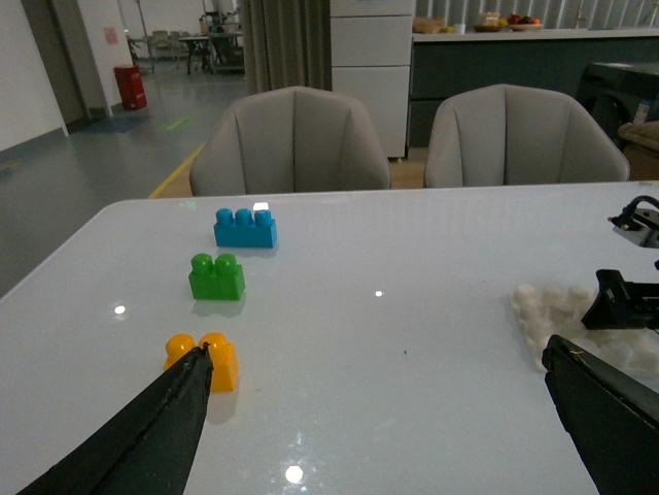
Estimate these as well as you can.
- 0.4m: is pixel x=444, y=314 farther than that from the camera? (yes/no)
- Yes
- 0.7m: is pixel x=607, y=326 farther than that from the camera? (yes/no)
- No
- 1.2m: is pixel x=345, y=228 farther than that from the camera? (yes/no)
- No
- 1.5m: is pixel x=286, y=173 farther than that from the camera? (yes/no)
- No
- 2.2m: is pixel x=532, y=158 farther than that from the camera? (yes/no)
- No
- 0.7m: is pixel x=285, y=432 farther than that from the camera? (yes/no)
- No
